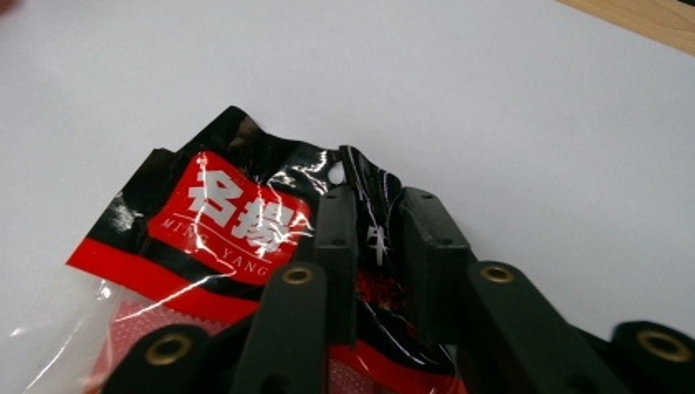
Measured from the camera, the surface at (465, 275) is 2.7 inches away.
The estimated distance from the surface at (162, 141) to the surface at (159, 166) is 1.3 inches.
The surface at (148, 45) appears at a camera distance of 6.1 inches.
